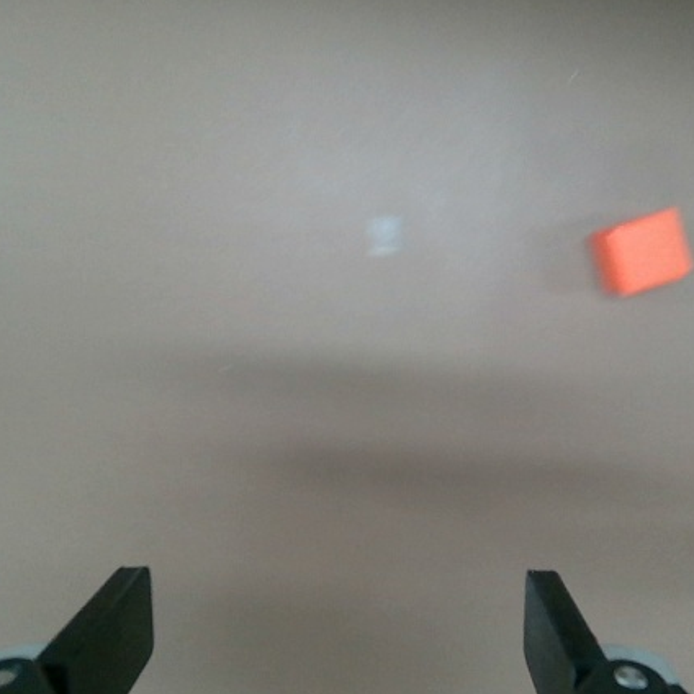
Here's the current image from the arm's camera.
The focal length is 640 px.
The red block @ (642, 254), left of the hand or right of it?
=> right
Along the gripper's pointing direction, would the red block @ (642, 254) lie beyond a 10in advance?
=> yes
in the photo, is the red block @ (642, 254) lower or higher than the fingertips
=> higher
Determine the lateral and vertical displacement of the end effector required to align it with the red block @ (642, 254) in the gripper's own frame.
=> right 8.2in and up 4.0in
